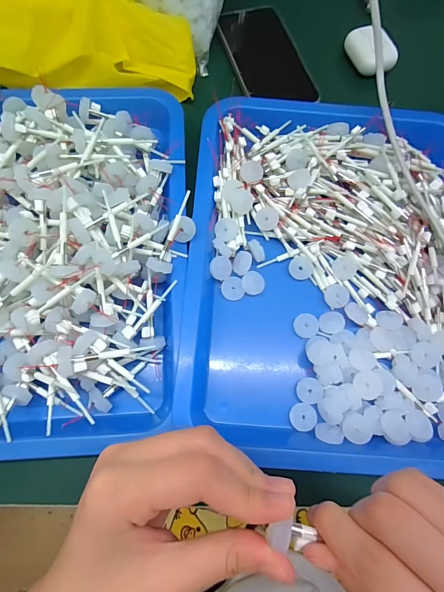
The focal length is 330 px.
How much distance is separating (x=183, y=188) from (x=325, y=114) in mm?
160

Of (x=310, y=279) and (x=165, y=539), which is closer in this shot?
(x=165, y=539)

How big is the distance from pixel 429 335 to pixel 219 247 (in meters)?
0.19

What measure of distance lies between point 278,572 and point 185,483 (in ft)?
0.17

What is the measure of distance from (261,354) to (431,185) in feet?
0.74

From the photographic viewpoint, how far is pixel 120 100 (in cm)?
32.3

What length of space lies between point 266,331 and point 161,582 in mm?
186

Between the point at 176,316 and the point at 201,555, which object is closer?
the point at 201,555

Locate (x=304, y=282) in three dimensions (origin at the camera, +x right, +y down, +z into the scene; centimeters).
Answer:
(7.5, -1.3, 29.9)

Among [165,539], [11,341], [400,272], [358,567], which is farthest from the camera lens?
[400,272]

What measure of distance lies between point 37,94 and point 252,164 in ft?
0.66

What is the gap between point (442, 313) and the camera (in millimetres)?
278

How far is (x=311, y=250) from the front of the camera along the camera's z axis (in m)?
0.30

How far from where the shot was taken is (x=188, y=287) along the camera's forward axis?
265 millimetres

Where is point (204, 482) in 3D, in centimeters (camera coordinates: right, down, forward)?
(-0.7, 7.6, 13.4)

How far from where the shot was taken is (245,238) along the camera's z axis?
29.9 cm

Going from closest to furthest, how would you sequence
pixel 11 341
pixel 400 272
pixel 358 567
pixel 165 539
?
pixel 358 567 → pixel 165 539 → pixel 11 341 → pixel 400 272

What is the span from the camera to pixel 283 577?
13.1cm

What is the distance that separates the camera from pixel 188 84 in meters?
0.34

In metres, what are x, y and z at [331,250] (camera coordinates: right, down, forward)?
(0.102, -0.042, 0.304)

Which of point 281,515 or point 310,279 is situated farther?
point 310,279

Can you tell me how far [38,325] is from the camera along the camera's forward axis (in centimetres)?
24.7

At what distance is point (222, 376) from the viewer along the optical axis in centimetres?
27.4
